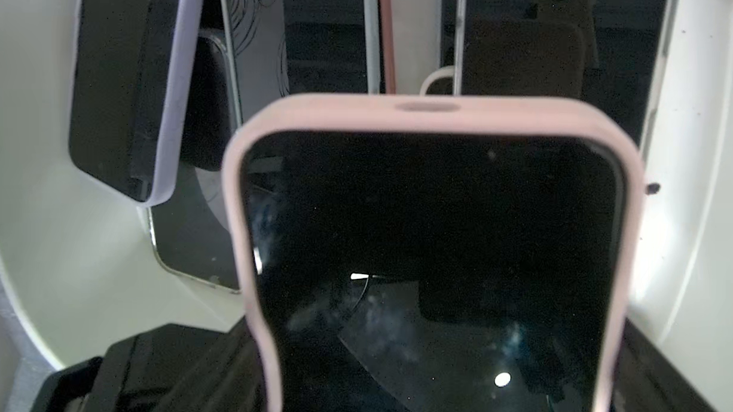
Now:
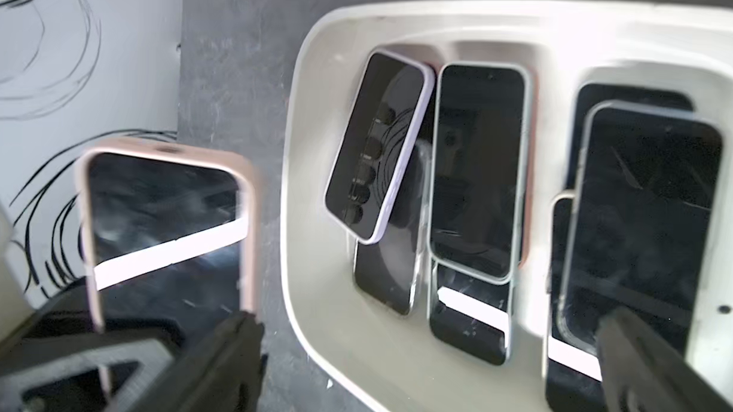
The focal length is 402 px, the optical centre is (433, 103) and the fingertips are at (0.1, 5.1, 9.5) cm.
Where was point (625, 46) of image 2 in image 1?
out of view
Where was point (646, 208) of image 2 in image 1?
[561, 75]
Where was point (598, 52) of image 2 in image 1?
out of view
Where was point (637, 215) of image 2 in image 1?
[549, 88]
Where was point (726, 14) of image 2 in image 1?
out of view
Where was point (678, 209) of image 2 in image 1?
[609, 62]
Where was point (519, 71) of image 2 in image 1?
out of view
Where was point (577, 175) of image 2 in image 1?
[456, 38]
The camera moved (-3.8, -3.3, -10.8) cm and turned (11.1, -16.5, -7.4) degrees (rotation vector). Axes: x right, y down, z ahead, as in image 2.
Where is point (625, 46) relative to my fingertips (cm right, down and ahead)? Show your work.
Same point in image 1: out of view, so can't triangulate
Depth ~ 26.9 cm
Right of the camera ~ 12.9 cm
Down from the camera ~ -3.5 cm
From the fingertips = (right, down, depth) - fingertips = (12.9, -3.5, 26.9) - (0.1, 5.1, 9.5) = (12.8, -8.6, 17.4) cm
Would closing now pinch that exact spot? no
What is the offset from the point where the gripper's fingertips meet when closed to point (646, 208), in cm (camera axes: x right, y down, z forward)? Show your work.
Same point in image 1: (561, 75)
Lens distortion: small
Corrected for the turn = (561, 75) rotated by (-11.1, 16.5, 7.4) degrees = (706, 183)
Parallax in x = 706 - 646 = 60 px
Pixels from centre = 706 - 433 = 273 px
Depth = (focal length * move right - pixels from centre * move ahead) / parallax = (402 * (-3.8) - 273 * (-10.8)) / 60 = (-1527.6 - (-2948.4)) / 60 = 1420.8 / 60 = 23.7 cm
Right of the camera ~ 12.6 cm
Down from the camera ~ 5.8 cm
From the fingertips = (right, down, depth) - fingertips = (12.6, 5.8, 23.7) - (0.1, 5.1, 9.5) = (12.5, 0.7, 14.2) cm
Would closing now pinch that exact spot? no
